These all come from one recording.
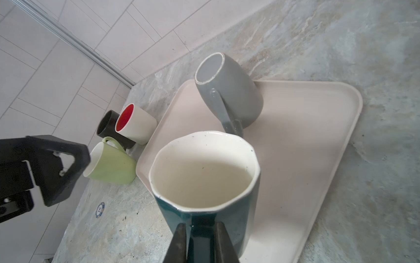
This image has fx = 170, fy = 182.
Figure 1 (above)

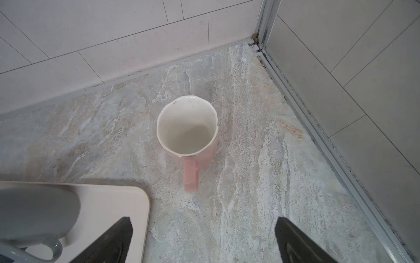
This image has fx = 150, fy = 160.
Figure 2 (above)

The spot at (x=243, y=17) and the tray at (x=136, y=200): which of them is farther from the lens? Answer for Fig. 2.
The spot at (x=243, y=17)
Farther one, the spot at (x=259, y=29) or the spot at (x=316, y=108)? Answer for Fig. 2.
The spot at (x=259, y=29)
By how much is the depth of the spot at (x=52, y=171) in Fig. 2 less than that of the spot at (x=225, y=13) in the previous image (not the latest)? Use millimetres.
174 mm
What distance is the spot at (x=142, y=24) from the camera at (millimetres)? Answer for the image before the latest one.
Roughly 553 mm
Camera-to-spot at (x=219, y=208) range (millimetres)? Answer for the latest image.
Roughly 257 mm
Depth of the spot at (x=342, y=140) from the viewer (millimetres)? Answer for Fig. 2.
Roughly 308 mm
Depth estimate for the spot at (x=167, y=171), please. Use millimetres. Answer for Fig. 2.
Roughly 287 mm
